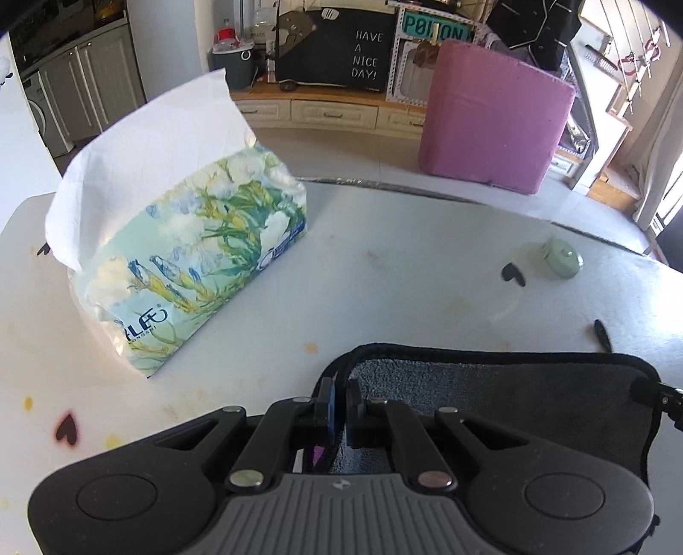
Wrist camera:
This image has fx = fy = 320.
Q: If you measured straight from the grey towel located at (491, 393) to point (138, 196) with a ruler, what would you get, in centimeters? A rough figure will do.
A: 27
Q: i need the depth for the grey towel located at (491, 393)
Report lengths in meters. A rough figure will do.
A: 0.20
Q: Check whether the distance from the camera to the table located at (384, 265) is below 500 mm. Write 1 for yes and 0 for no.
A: 1
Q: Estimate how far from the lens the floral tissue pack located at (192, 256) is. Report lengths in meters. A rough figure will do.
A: 0.17
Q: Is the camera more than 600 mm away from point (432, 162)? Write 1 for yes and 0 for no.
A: 1
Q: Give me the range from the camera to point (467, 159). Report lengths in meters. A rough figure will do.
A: 1.39
